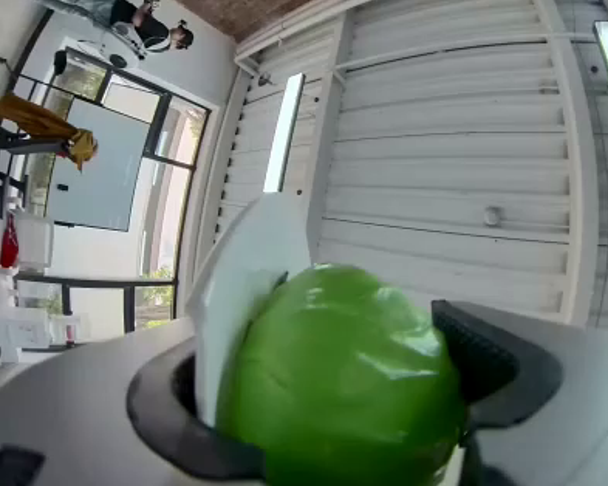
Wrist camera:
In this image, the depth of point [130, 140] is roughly 2.10 meters.
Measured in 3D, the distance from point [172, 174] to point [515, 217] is 3.87 meters.
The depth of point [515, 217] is 1.09 meters.
